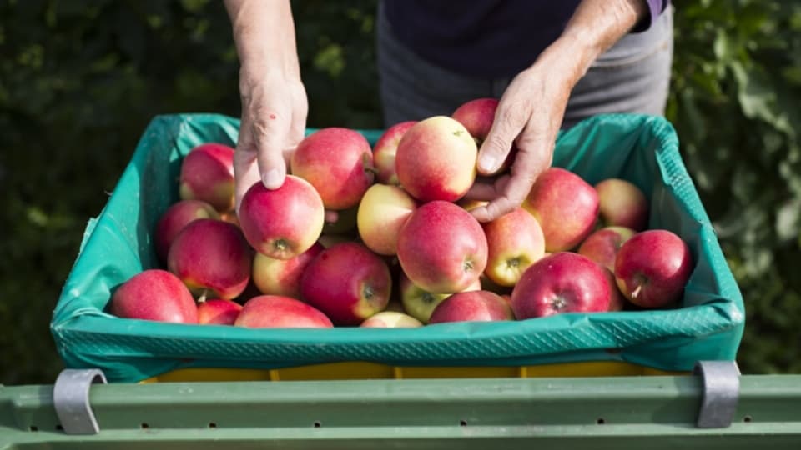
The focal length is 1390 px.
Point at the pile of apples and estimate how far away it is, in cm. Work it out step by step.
Pixel: (397, 240)
Endpoints: (155, 240), (681, 240)
Span in pixels = 681 - 155 = 526 px
True span ≈ 48.2 cm
Distance from the camera = focal length * true span / span in pixels = 1390 * 48.2 / 526 = 127.4 cm
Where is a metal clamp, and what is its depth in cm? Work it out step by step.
Pixel: (717, 392)
Endpoints: (716, 427), (720, 361)
Span in pixels = sqrt((720 - 716)^2 + (427 - 361)^2) = 66 px
True span ≈ 5.0 cm
Distance from the camera = focal length * true span / span in pixels = 1390 * 5.0 / 66 = 105.3 cm
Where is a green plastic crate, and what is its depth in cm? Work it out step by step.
Pixel: (426, 344)
Endpoints: (66, 284), (727, 269)
Span in pixels = sqrt((727 - 66)^2 + (284 - 269)^2) = 661 px
True span ≈ 53.6 cm
Distance from the camera = focal length * true span / span in pixels = 1390 * 53.6 / 661 = 112.7 cm
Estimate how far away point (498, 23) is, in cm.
152.9
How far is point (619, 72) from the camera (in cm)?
155.6
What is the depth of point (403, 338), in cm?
109.7
